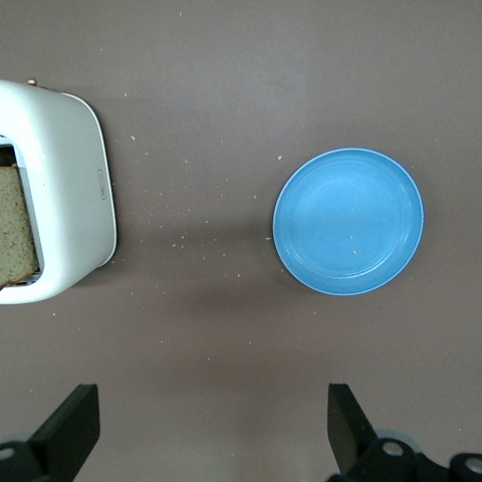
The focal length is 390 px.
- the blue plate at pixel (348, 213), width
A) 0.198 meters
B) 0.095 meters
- A
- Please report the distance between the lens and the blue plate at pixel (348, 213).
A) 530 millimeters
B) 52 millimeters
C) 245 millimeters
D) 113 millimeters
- A
